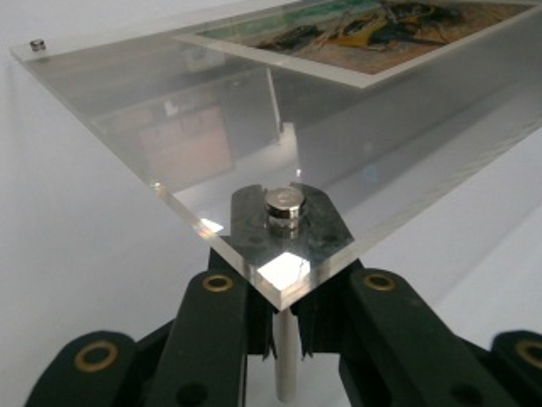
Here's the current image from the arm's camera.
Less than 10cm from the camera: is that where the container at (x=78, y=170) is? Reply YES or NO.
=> No container in view, so I can't say.
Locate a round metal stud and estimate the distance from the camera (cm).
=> (x=285, y=207), 8.3cm
